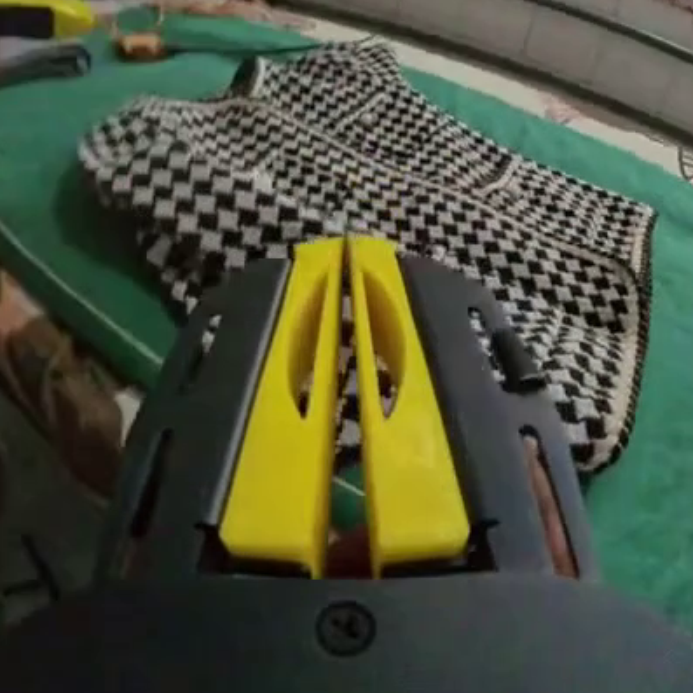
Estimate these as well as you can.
the spot at pixel (253, 103) camera distance = 63.9 centimeters
the spot at pixel (561, 32) camera range = 130.9 centimeters
the spot at pixel (533, 18) distance from lens = 132.3 centimeters
the spot at pixel (74, 285) depth = 42.0 centimeters
camera-to-spot at pixel (627, 276) distance = 48.7 centimeters
the spot at pixel (514, 208) z distance from camera = 58.9 centimeters
the spot at pixel (514, 208) ↔ the spot at pixel (627, 276) distance = 17.4 centimeters
